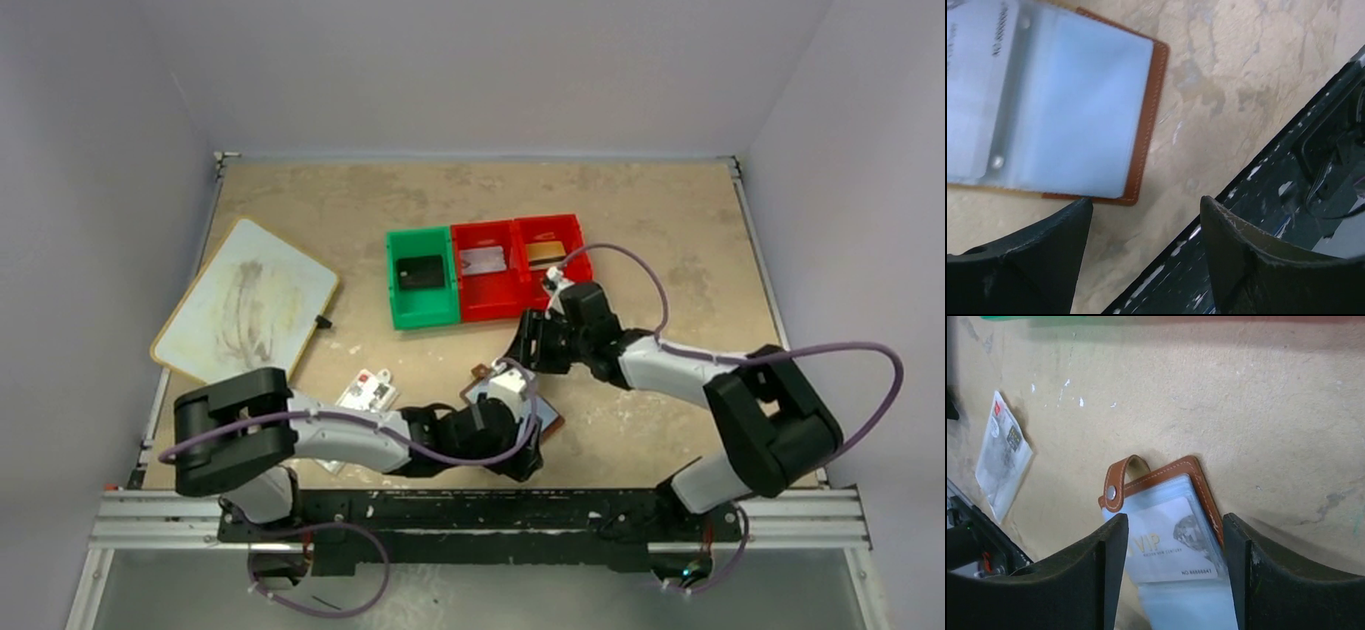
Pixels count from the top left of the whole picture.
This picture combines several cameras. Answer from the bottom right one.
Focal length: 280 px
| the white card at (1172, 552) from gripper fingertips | 46mm |
